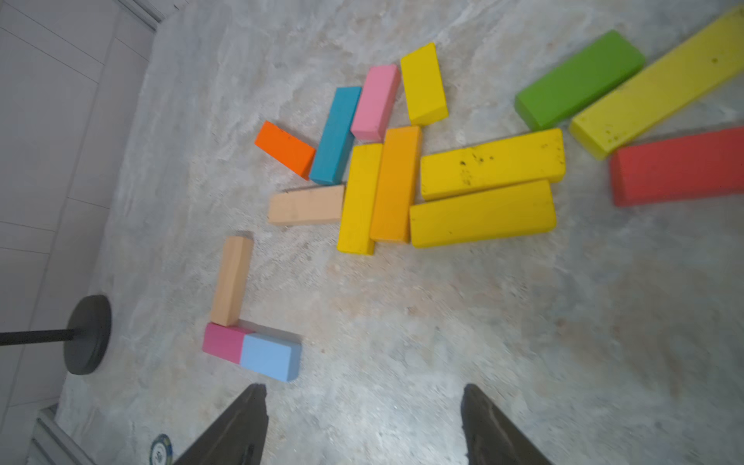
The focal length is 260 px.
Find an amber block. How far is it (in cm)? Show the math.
Pixel: (396, 182)
Edges: (389, 241), (404, 127)
Size in pixels = √((404 − 389)² + (241 − 127)²) = 115 px
Actual size ≈ 9.2 cm
Distance = focal length × actual size / size in pixels = 260 × 9.2 / 115 = 20.8 cm
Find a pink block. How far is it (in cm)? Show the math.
Pixel: (376, 100)
Edges: (359, 97), (393, 107)
Size in pixels = √((393 − 359)² + (107 − 97)²) = 35 px
Actual size ≈ 3.3 cm
Distance = focal length × actual size / size in pixels = 260 × 3.3 / 35 = 24.5 cm
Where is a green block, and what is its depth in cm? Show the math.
Pixel: (579, 78)
Edges: (564, 61), (593, 102)
Size in pixels = √((593 − 564)² + (102 − 61)²) = 50 px
Actual size ≈ 3.2 cm
Distance = focal length × actual size / size in pixels = 260 × 3.2 / 50 = 16.6 cm
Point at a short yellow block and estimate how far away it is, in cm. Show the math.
Pixel: (424, 82)
Edges: (417, 50), (430, 123)
Size in pixels = √((430 − 417)² + (123 − 50)²) = 74 px
Actual size ≈ 6.4 cm
Distance = focal length × actual size / size in pixels = 260 × 6.4 / 74 = 22.5 cm
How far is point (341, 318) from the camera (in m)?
0.230
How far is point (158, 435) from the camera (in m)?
0.310
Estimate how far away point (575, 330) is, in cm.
15.8
